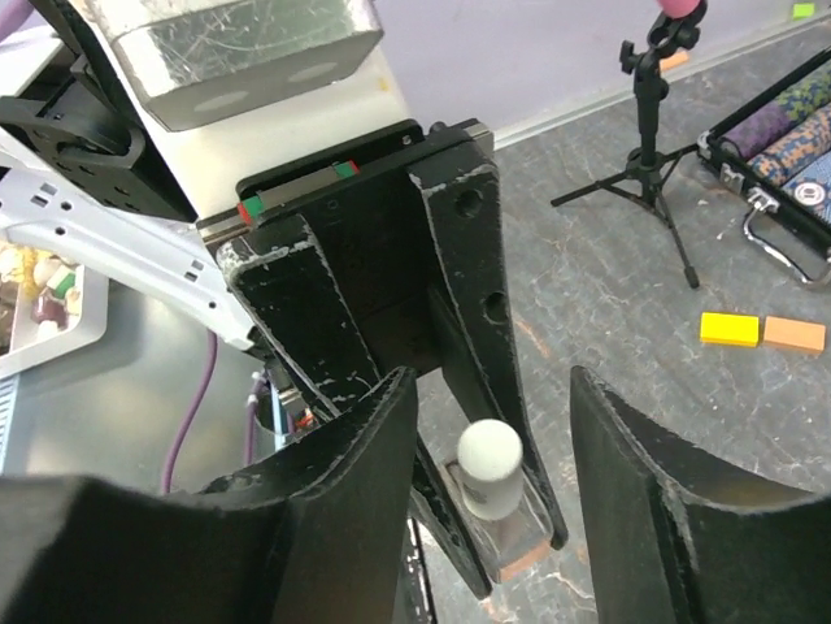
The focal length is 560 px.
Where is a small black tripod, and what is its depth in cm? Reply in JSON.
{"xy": [675, 33], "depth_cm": 43.4}
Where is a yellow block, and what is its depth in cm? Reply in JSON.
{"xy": [730, 330], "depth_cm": 52.0}
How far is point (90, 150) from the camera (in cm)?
22.0
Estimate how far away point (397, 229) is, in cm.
15.1
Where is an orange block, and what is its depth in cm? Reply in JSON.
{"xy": [791, 334], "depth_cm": 50.6}
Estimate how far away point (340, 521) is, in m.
0.075
